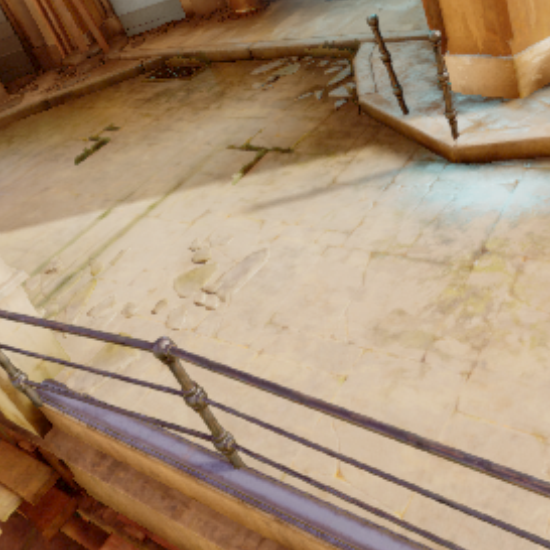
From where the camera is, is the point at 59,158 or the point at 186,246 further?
the point at 59,158

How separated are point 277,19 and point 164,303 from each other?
19.9ft

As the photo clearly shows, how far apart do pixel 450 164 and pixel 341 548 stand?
3.14 metres

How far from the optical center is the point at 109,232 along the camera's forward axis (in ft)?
21.1

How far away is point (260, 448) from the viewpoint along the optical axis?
3.88 meters

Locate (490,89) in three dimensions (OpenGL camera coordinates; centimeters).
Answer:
(195, 168, -547)

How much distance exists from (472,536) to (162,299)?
2989 millimetres

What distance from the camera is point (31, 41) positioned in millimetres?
11475

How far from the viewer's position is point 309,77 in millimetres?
7738

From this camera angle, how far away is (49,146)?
29.4 ft

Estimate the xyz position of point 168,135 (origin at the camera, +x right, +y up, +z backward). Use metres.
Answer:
(-1.28, 1.72, -7.81)

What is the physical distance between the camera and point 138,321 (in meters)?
5.19

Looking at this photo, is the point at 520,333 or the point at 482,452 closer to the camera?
the point at 482,452

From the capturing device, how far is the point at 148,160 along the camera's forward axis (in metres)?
7.46

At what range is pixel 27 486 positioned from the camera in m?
5.13

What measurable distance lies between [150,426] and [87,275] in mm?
2134

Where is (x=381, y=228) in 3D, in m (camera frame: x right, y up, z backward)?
(0.83, 0.38, -4.94)

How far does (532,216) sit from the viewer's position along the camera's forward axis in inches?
173

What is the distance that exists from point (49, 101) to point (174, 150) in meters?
3.94

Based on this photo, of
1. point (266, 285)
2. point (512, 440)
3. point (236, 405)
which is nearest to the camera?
point (512, 440)

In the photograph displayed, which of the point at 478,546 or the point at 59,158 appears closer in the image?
the point at 478,546

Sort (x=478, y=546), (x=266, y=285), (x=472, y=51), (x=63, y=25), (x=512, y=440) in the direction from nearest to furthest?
(x=478, y=546) < (x=512, y=440) < (x=266, y=285) < (x=472, y=51) < (x=63, y=25)

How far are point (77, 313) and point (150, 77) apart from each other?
545cm
